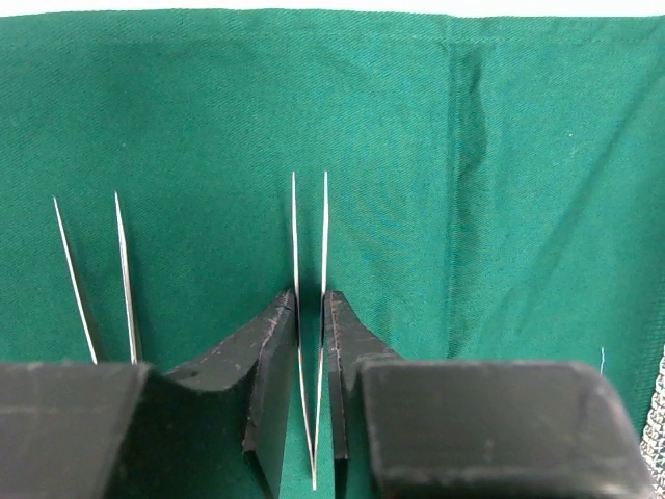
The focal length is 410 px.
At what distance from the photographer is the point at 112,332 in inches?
5.49

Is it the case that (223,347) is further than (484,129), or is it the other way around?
(484,129)

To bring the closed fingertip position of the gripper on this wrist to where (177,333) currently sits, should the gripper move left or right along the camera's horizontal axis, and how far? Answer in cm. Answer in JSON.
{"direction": "left", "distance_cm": 4.7}

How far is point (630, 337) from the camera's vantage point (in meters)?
0.191

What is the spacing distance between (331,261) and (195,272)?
0.156 feet

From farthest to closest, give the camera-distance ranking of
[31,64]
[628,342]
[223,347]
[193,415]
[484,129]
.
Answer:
[628,342]
[484,129]
[31,64]
[223,347]
[193,415]

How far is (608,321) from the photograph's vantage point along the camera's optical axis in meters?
0.185

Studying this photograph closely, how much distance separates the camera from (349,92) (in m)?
0.132

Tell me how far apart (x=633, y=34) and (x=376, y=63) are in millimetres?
97

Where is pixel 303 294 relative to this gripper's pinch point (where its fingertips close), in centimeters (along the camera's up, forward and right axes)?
(0.2, 0.1, -0.2)

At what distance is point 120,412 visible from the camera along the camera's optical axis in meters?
0.032

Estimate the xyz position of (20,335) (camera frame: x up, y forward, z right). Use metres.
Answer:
(-0.027, 0.133, -0.101)

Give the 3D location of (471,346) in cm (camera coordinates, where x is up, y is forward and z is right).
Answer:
(-4.0, 17.2, 6.2)

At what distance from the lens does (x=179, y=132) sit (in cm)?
12.6

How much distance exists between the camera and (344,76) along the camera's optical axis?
13.0cm

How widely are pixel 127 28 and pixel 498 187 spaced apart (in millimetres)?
133

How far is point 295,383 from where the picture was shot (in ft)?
0.526

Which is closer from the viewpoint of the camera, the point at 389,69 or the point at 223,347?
the point at 223,347

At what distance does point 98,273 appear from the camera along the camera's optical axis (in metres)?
0.133

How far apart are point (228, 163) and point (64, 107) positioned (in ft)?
0.159

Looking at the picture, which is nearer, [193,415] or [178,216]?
[193,415]

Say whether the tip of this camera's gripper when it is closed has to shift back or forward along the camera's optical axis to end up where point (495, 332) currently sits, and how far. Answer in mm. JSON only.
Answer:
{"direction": "forward", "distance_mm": 23}

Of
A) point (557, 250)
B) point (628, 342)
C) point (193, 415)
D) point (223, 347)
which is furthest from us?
point (628, 342)

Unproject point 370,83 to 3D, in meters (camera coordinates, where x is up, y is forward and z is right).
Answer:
(0.055, 0.133, 0.015)

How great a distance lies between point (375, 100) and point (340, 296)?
2.59 inches

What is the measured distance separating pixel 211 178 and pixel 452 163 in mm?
84

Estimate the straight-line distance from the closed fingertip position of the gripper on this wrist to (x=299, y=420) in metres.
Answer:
0.054
